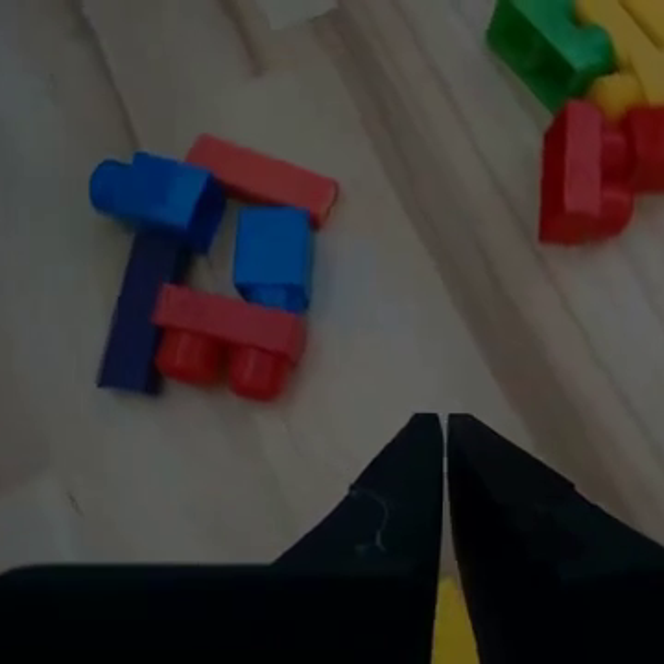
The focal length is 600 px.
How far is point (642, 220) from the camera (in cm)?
31.2
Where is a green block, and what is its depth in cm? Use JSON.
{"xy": [557, 54], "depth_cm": 30.4}
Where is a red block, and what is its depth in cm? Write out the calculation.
Position in the image: (259, 177)
Edge pixels: (188, 152), (331, 206)
Size in pixels = sqrt((331 - 188)^2 + (206 - 152)^2) = 153 px
Actual size: about 7.9 cm
Distance = focal length * actual size / size in pixels = 600 * 7.9 / 153 = 31.0 cm
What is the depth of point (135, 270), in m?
0.285
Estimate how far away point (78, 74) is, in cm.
33.3
